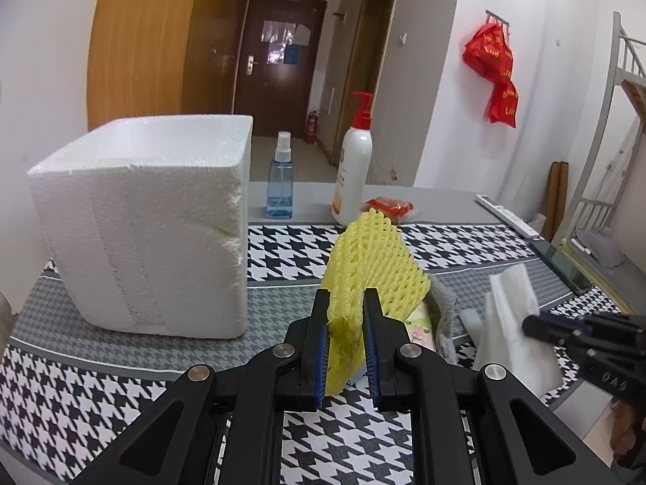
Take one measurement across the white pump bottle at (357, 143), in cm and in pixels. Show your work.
Actual size ≈ 20.0 cm
Opposite edges: (343, 226), (367, 92)
Apparent size = √((367 - 343)² + (226 - 92)²) = 136 px
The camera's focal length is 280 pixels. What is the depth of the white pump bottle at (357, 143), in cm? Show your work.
Distance from the camera = focal length × actual size / apparent size = 280 × 20.0 / 136 = 41.2 cm
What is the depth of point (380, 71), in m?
1.898
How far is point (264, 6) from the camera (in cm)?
266.5
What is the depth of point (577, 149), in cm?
173.7
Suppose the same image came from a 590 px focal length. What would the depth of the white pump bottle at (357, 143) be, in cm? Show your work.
Distance from the camera = focal length × actual size / apparent size = 590 × 20.0 / 136 = 86.8 cm
